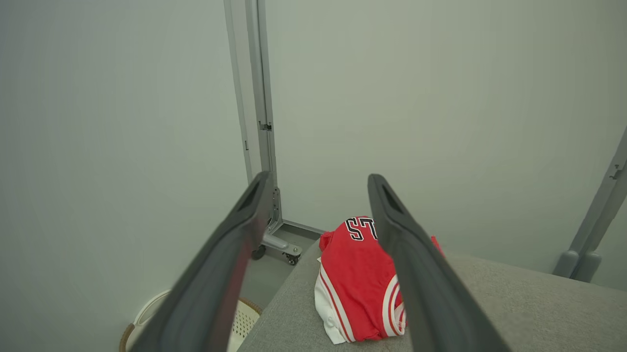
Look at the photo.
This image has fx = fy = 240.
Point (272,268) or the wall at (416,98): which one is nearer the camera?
The nearer to the camera, of point (272,268) and the wall at (416,98), is the wall at (416,98).
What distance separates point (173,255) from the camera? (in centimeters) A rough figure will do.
The camera sees point (173,255) at a depth of 59 centimeters.
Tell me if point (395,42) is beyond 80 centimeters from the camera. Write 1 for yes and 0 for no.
0
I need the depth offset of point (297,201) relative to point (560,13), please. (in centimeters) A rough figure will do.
The distance from the camera to point (297,201) minus the distance to point (560,13) comes out to 35 centimeters.
